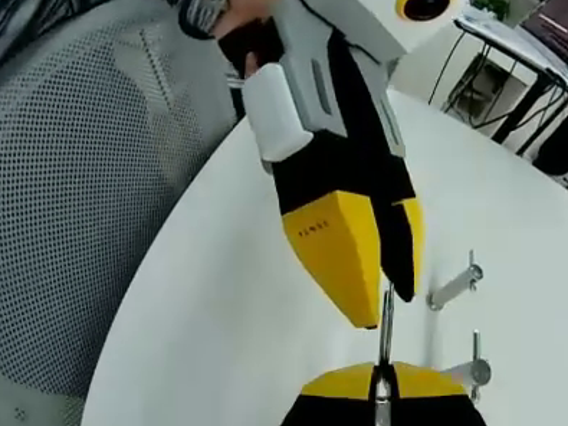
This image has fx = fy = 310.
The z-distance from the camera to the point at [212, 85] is 29.4 cm.
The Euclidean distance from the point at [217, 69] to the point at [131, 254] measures 19.6 cm.
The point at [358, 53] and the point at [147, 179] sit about 20.4 cm from each other.
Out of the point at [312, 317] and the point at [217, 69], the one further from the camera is the point at [217, 69].
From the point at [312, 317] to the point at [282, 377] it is 5.2 cm.
